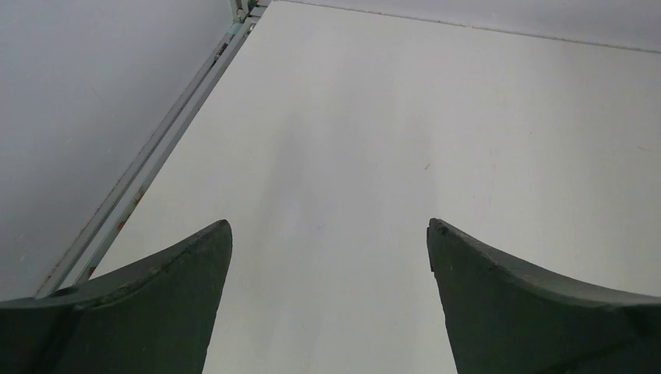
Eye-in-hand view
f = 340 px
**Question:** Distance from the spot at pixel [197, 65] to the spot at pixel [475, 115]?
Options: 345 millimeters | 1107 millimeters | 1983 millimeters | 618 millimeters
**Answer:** 345 millimeters

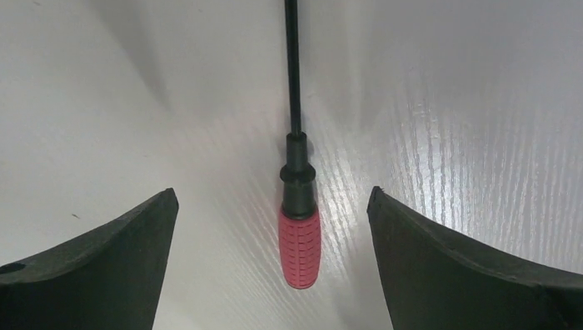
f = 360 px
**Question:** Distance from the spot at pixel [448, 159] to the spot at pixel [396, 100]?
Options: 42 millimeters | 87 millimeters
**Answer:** 42 millimeters

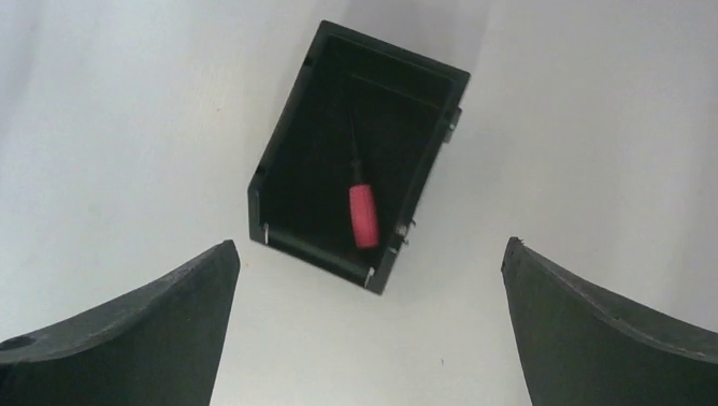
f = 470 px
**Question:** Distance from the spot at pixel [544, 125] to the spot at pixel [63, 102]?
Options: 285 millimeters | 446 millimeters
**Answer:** 446 millimeters

